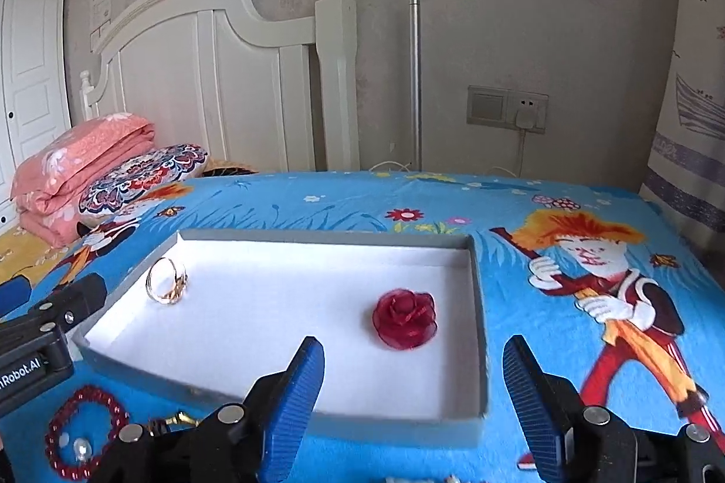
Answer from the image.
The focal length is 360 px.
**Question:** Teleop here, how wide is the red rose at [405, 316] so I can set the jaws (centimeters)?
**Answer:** I'd put it at 4.1 centimeters.

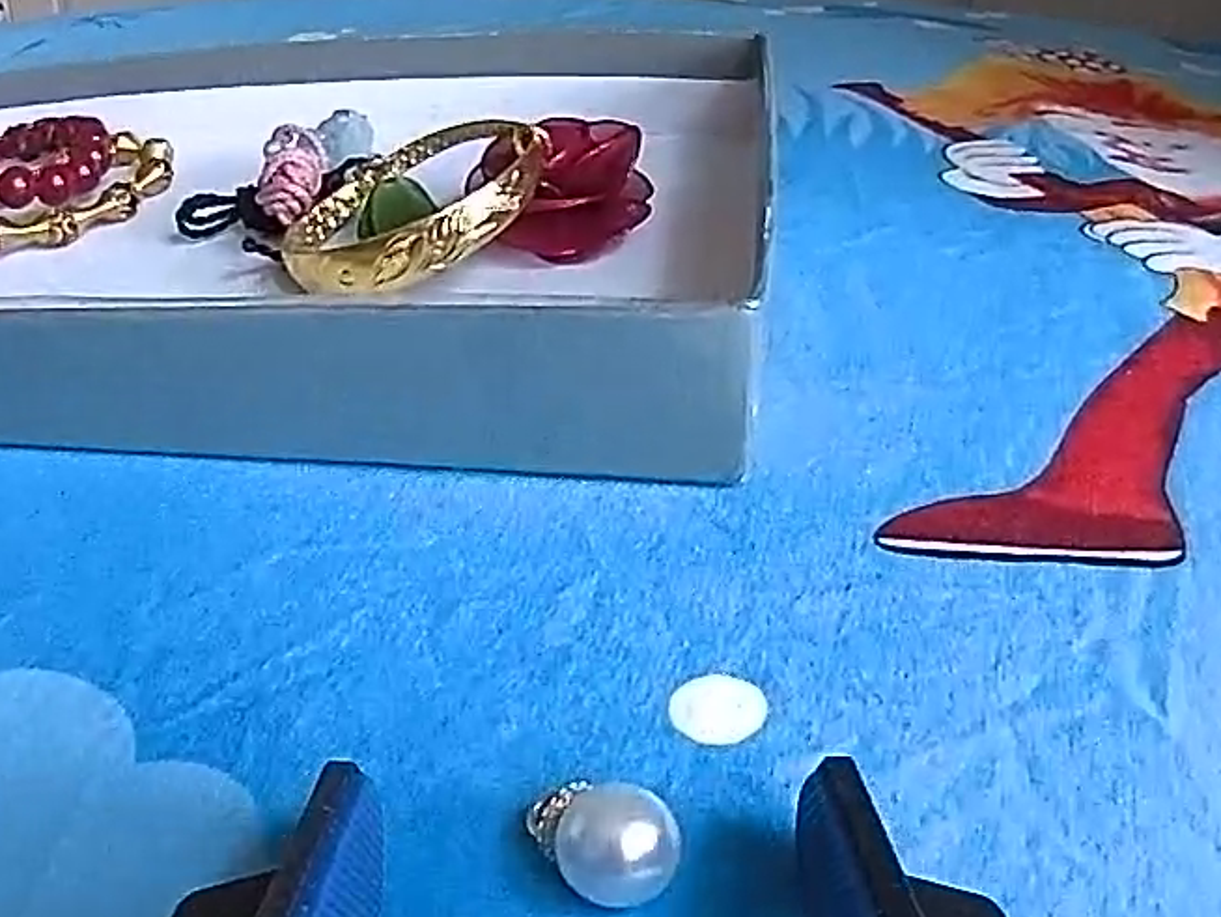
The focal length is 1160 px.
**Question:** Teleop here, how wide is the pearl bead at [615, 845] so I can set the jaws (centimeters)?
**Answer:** I'd put it at 1.5 centimeters.

